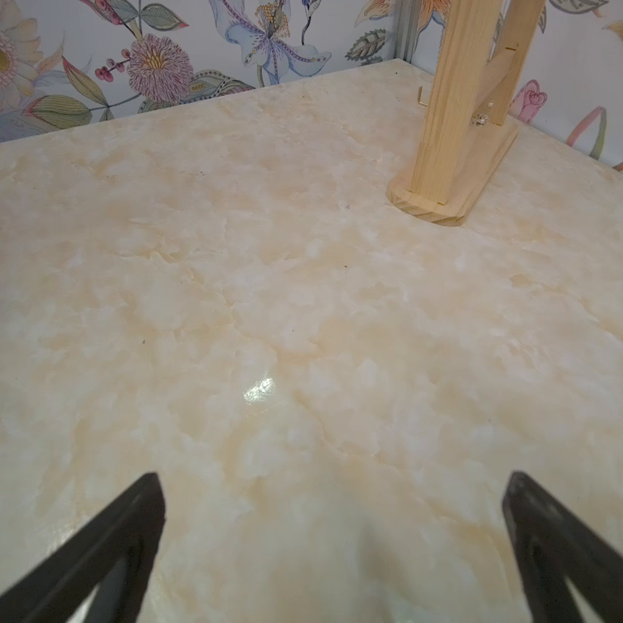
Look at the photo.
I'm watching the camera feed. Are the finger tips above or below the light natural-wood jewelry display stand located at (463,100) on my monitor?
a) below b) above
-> a
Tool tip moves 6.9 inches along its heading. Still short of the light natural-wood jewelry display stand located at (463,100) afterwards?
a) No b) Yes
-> b
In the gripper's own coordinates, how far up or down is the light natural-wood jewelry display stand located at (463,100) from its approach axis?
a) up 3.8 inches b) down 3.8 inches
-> a
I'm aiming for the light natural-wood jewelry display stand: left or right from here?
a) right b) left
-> a
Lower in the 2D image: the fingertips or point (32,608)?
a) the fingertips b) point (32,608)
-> b
